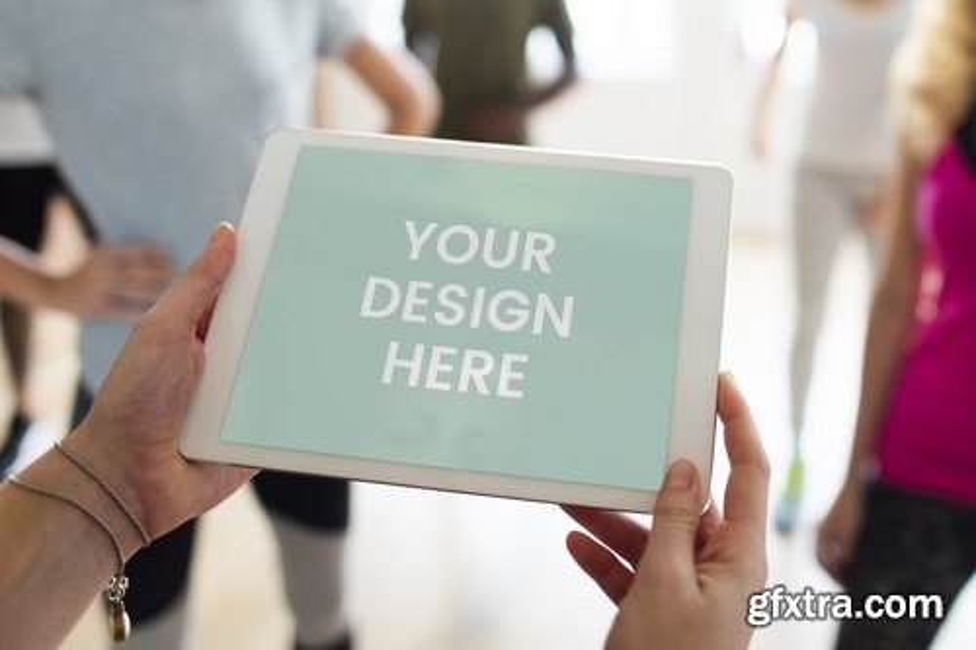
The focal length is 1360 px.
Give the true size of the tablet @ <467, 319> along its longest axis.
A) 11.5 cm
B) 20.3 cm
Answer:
B) 20.3 cm
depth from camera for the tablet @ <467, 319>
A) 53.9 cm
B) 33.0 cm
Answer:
A) 53.9 cm
